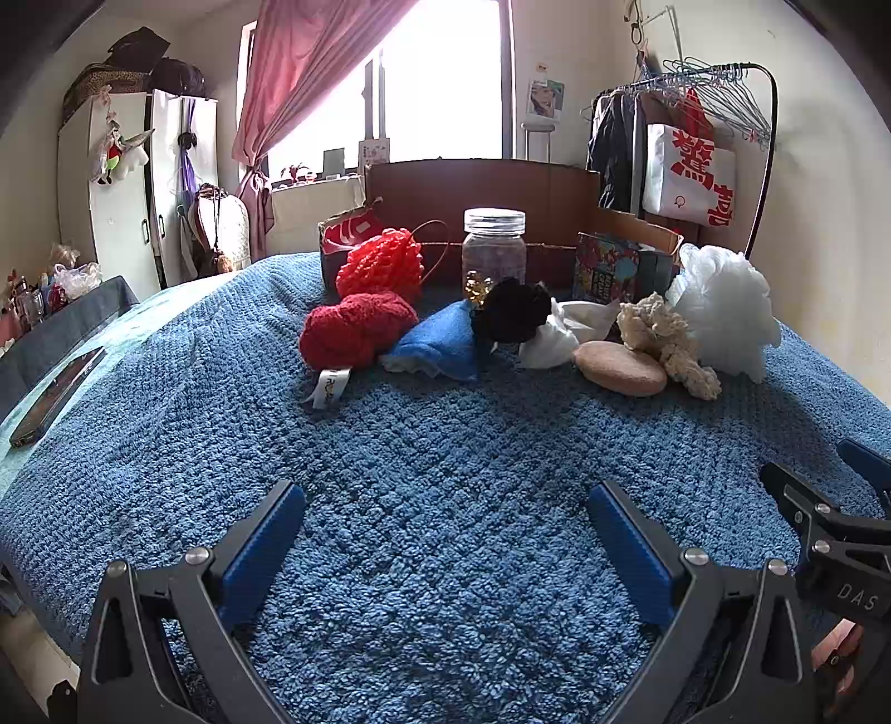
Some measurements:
Prompt: Does the black yarn ball at (515, 310) measure narrower than 0.02m?
Response: No

Prompt: Horizontal direction for moving the black yarn ball at (515, 310) to the red knit ball at (344, 335)? (left/right)
Response: Left

